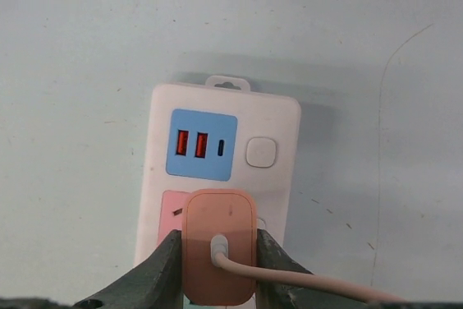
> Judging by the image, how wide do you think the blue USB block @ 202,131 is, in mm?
34 millimeters
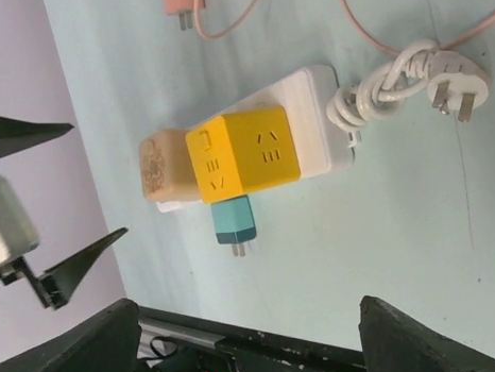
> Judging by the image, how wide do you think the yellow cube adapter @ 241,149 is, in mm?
80 millimeters
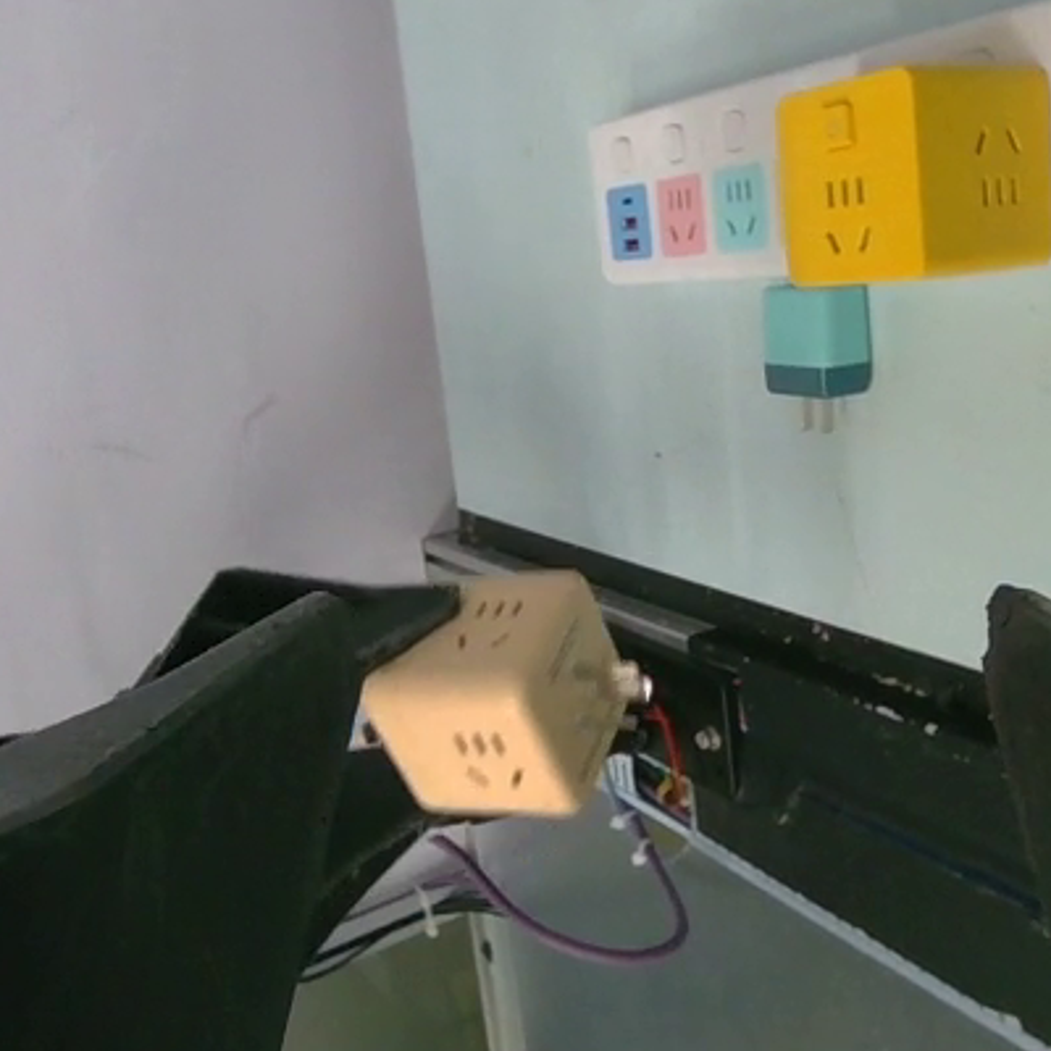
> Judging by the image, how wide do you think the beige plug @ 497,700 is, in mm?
74 millimeters
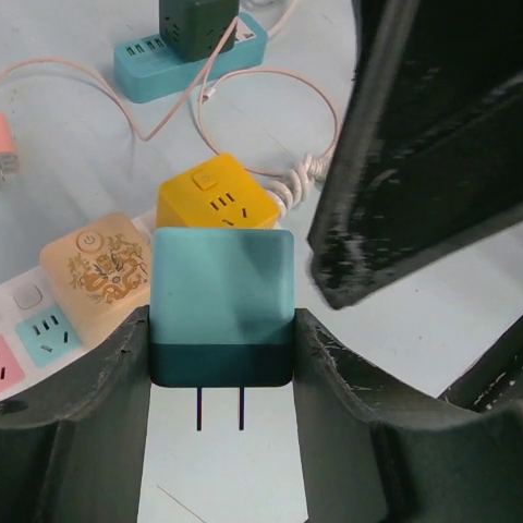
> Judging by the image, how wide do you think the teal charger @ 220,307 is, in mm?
40 millimeters
